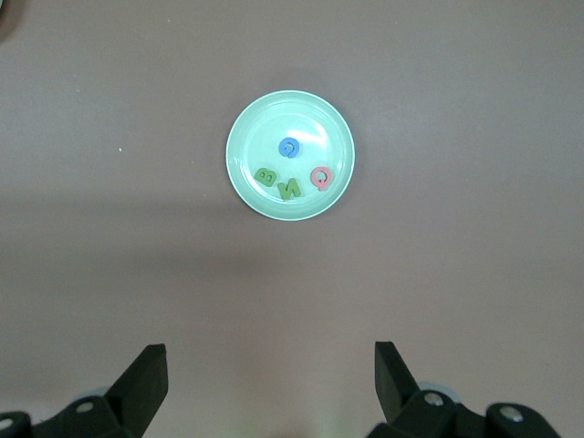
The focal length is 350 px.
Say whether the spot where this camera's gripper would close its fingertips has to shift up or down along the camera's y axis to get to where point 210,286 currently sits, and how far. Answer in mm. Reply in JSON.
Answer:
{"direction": "down", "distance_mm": 53}

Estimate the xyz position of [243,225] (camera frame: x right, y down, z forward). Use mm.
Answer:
(-85, 9, 587)

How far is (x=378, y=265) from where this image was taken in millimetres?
595

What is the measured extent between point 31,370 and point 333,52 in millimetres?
767

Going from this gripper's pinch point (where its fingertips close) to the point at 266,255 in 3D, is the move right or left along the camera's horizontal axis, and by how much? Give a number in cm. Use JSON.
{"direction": "left", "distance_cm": 3.5}

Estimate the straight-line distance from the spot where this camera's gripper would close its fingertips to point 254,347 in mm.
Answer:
494

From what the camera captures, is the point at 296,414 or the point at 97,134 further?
the point at 296,414

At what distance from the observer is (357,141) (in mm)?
560

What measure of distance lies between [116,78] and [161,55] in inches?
3.22

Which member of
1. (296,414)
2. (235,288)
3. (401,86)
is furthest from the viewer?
(296,414)

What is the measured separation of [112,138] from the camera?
564 millimetres

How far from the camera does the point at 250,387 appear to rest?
641mm

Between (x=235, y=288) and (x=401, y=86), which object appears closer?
(x=401, y=86)

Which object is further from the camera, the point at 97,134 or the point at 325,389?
the point at 325,389

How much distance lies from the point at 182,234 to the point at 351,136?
320 mm

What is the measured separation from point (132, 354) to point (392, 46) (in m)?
0.679

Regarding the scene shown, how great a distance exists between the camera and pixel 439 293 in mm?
602

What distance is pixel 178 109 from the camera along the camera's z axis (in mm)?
555

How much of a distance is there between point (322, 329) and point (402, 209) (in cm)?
24.9

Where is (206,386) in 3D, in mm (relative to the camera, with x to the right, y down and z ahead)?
(-160, 304, 642)

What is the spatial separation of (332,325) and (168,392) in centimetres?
32.9

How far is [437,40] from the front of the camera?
1.742 ft

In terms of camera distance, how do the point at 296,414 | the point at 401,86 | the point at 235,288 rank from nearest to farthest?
the point at 401,86, the point at 235,288, the point at 296,414

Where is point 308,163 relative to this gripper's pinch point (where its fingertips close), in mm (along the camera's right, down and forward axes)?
(34, -150, 401)

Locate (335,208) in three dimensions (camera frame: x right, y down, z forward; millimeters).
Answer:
(67, -20, 579)

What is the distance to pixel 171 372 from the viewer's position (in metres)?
0.638

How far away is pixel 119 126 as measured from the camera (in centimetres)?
56.1
